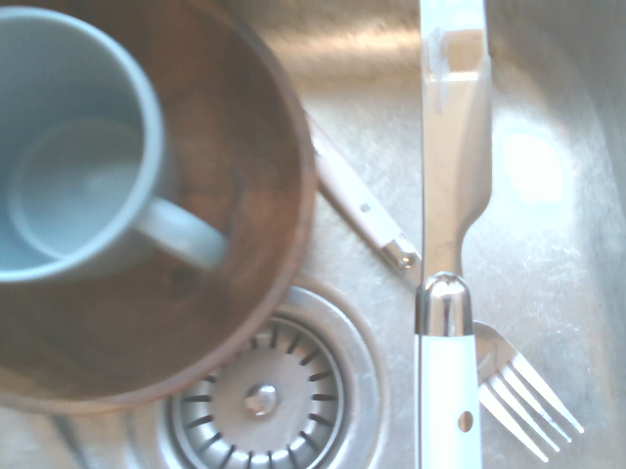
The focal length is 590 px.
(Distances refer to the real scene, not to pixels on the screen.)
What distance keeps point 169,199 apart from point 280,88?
0.204 ft

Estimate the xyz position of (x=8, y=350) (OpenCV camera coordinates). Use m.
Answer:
(-0.118, 0.047, 0.232)

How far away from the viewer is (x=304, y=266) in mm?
279

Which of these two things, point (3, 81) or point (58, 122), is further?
point (58, 122)

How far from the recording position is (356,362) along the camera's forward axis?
272 mm

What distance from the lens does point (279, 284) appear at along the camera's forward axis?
0.223 m

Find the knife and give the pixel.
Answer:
(452, 225)

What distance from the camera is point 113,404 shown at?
0.690 feet

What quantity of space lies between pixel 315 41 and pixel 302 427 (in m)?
0.186

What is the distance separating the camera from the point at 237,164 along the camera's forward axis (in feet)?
0.892

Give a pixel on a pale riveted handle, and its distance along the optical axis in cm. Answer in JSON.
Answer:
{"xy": [356, 201], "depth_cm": 27.4}

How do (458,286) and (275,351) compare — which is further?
(275,351)

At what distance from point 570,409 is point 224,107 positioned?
0.675 feet

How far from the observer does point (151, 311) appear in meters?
0.261

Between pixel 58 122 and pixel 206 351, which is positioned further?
pixel 58 122

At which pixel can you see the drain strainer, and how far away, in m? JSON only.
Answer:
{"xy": [263, 398], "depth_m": 0.275}

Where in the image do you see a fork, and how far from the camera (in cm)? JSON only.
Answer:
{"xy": [523, 386], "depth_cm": 26.7}

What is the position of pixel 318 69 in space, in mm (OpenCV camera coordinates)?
(2, -79, 294)

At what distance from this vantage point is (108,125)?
10.44 inches

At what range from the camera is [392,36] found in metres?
0.297

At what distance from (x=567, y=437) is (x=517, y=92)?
0.162m
